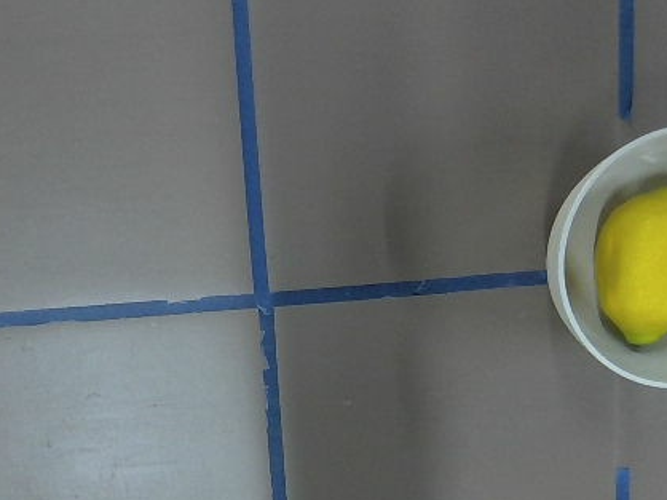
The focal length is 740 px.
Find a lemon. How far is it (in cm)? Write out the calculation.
Position in the image: (653, 265)
Edge pixels: (654, 190), (654, 342)
Size in pixels = 342 - 190 = 152 px
Actual size ~ 9.3 cm
Depth = focal length * actual size / size in pixels = 740 * 9.3 / 152 = 45.3 cm
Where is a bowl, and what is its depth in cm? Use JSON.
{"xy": [586, 302], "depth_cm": 49.5}
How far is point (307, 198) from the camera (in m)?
0.479
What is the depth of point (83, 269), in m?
0.481
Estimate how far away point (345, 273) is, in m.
0.488
